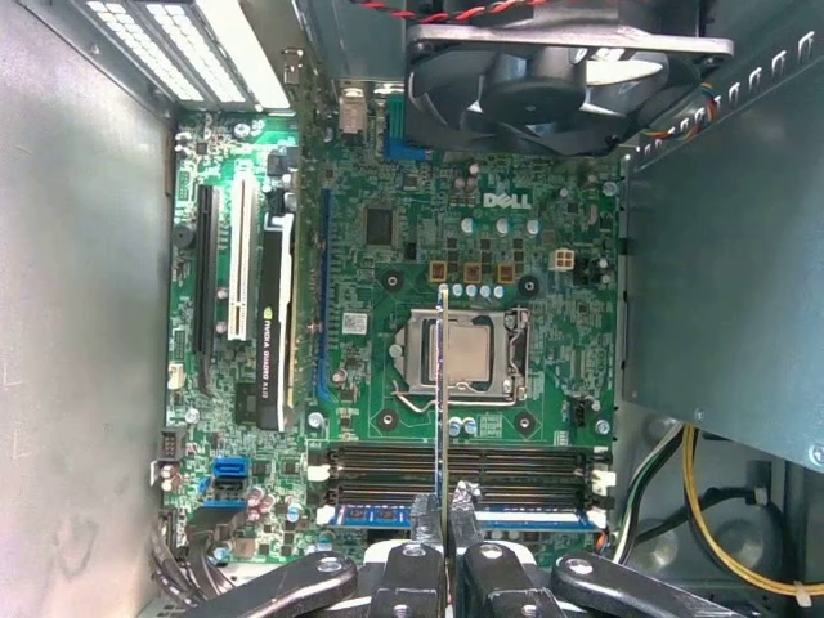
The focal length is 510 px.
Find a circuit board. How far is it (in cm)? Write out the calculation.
Pixel: (516, 232)
Edge pixels: (170, 329), (614, 340)
Span in the image = sqrt((614 - 170)^2 + (340 - 329)^2) = 444 px
Real span: about 24.3 cm
Depth = focal length * real span / span in the image = 510 * 24.3 / 444 = 27.9 cm
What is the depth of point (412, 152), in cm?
27.6
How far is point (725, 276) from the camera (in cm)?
20.3
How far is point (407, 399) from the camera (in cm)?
27.8
